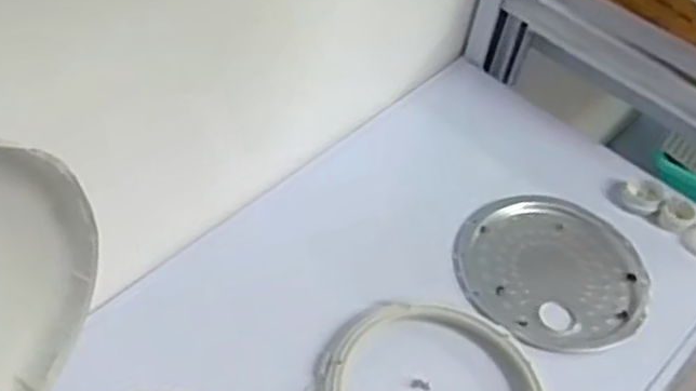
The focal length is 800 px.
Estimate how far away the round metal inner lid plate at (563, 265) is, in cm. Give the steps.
Opposite edges: (454, 274), (648, 274)
True span ≈ 19.1 cm
Span in the image = 648 − 454 = 194 px
Depth = focal length × true span ÷ span in the image = 800 × 19.1 ÷ 194 = 78.8 cm
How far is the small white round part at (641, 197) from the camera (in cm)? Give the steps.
Opposite edges: (612, 194), (665, 194)
True span ≈ 5.7 cm
Span in the image = 665 − 612 = 53 px
Depth = focal length × true span ÷ span in the image = 800 × 5.7 ÷ 53 = 86.0 cm
